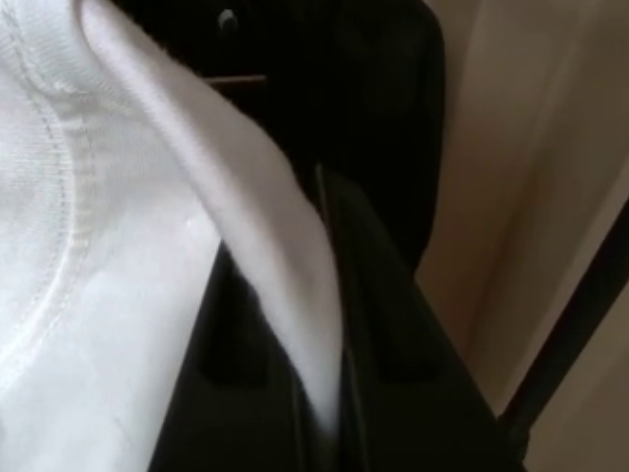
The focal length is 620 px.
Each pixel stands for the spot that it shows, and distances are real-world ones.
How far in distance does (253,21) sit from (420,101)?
0.149 meters

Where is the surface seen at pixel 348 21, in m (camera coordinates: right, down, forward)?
(0.027, -0.171, 0.489)

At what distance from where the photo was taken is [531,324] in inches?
35.60

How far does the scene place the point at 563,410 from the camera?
973mm

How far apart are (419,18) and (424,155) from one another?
4.43 inches

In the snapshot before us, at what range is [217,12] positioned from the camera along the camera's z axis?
0.471 m

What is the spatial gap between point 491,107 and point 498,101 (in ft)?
0.041

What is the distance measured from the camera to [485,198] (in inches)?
32.66

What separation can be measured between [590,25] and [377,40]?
0.263 metres

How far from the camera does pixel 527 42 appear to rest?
0.667 meters

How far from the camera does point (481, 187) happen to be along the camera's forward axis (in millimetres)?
818

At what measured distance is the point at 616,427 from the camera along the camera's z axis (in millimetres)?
928

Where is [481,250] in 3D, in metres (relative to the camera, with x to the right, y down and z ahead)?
(0.231, 0.019, 0.886)

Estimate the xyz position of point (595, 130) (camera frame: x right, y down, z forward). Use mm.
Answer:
(296, -113, 678)

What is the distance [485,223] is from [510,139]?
0.466ft

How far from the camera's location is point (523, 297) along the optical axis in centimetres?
88.3

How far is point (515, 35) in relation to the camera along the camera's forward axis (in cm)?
67.0
